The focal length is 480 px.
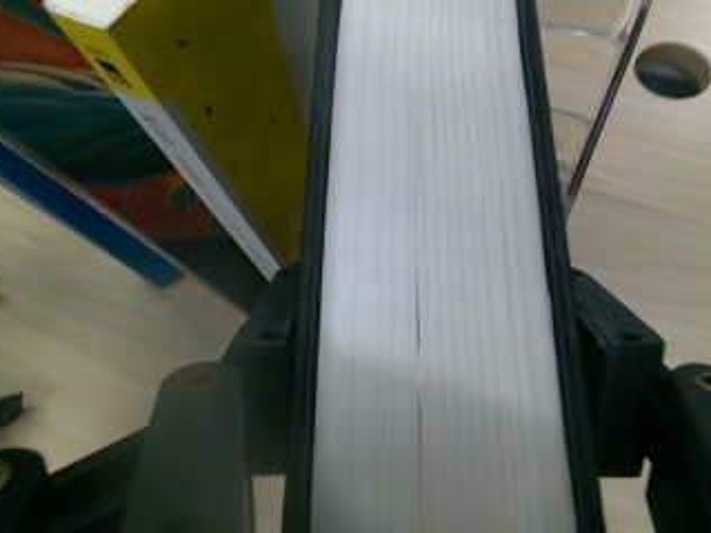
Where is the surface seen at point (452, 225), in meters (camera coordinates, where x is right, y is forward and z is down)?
(0.016, 0.076, -0.007)

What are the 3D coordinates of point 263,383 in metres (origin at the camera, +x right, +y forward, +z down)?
(-0.014, 0.074, 0.018)

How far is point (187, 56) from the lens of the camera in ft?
0.333

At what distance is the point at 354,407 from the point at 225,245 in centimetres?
17.5

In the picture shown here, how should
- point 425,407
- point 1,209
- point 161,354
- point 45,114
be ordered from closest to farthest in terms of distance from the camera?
point 425,407, point 45,114, point 161,354, point 1,209

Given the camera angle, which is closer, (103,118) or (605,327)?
(605,327)

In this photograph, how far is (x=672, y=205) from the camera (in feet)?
0.921

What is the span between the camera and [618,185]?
0.954ft

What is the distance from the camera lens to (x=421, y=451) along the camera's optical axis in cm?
6.5

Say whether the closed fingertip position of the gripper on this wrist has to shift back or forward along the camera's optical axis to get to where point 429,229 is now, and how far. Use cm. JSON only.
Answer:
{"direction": "back", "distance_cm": 3.5}

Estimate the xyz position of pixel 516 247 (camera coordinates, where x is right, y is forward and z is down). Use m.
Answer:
(0.025, 0.074, -0.003)

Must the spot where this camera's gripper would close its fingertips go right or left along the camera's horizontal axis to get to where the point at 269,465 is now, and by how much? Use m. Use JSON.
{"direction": "left", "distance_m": 0.029}

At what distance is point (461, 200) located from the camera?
0.255ft

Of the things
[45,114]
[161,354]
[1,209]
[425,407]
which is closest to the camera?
[425,407]

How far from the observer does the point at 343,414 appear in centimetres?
6.8

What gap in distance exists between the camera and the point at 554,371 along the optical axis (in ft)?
0.222

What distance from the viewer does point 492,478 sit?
63mm

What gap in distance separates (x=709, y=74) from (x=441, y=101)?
0.334 m

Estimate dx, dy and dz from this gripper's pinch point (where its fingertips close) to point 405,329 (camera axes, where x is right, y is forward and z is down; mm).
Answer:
(-8, -40, 3)

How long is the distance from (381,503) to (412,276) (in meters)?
0.032

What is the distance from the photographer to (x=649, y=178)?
28.9 centimetres

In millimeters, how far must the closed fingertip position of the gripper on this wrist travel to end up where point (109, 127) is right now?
113

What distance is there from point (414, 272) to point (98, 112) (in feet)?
0.408

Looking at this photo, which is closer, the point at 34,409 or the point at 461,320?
the point at 461,320

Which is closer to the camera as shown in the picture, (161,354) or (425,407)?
(425,407)

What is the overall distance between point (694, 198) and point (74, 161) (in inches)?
12.52

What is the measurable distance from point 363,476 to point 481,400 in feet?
0.063
